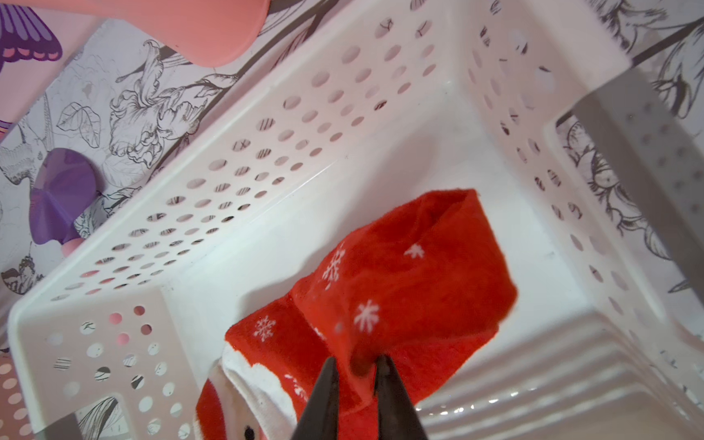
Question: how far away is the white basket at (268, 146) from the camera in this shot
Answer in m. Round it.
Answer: 0.14 metres

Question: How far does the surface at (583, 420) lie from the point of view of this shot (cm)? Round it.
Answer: 14 centimetres

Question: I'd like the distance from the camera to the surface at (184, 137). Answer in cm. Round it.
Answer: 23 centimetres

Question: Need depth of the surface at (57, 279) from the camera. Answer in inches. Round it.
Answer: 6 inches

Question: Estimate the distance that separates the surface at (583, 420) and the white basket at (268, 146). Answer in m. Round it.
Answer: 0.21 metres

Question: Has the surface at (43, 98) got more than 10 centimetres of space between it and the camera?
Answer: Yep

